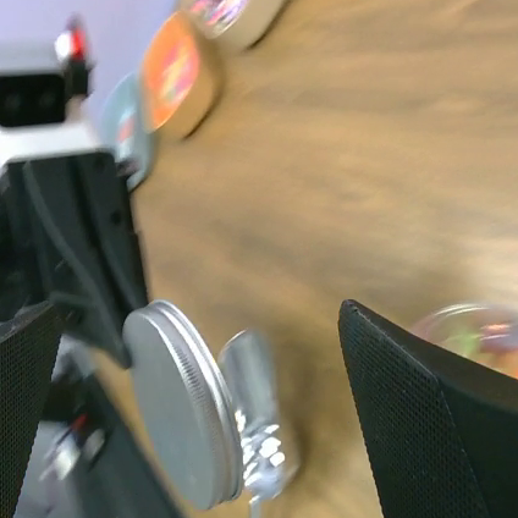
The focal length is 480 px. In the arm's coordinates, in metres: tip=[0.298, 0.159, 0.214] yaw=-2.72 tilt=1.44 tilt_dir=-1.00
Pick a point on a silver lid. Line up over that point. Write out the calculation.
Silver lid: at (181, 391)
Spot straight below the gripper: (487, 392)
Gap right in the image ≈ -0.037 m
Gap up in the image ≈ -0.015 m
Image right, in the arm's axes = (cos(yaw), sin(yaw)) = (cos(-2.72), sin(-2.72)) = (-0.912, -0.409)
Image up, in the arm's axes = (-sin(yaw), cos(yaw)) = (0.409, -0.912)
Move = gap right × image right + gap up × image up = -0.037 × (-0.912, -0.409) + (-0.015) × (0.409, -0.912) = (0.028, 0.029) m
Goal = tip + move = (0.298, 0.159) + (0.028, 0.029) = (0.326, 0.188) m
Distance to move = √(0.028² + 0.029²) = 0.040 m
Lined up before moving (within 0.02 m)? 0.040 ≥ 0.02, so no
